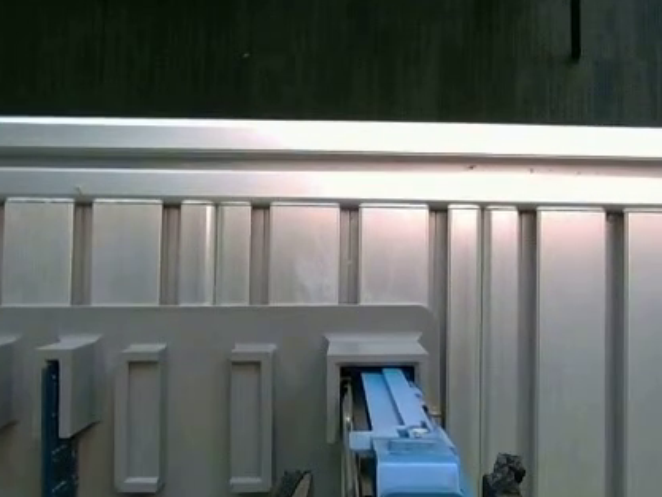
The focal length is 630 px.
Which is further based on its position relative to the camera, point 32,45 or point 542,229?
point 32,45

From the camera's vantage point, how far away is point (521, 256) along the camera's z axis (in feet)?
0.914

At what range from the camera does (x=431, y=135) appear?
277mm

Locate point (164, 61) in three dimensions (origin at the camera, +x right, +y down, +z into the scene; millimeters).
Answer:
(-291, -328, 1101)

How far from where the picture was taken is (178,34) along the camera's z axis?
1101 mm

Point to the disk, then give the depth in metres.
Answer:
(399, 446), 0.131 metres

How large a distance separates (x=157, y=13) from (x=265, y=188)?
950mm

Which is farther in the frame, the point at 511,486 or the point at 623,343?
the point at 623,343

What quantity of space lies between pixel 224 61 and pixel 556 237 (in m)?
0.928

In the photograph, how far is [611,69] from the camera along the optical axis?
3.561 ft

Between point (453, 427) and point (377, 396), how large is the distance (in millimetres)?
90

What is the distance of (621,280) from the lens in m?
0.277

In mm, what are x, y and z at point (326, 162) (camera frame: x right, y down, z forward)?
(-2, -39, 281)

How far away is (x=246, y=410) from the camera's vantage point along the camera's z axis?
0.264m

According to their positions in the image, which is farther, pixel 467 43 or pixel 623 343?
pixel 467 43

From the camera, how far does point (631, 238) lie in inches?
10.82

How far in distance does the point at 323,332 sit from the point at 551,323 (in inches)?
3.99

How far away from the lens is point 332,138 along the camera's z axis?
10.98 inches

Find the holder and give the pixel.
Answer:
[184,334]
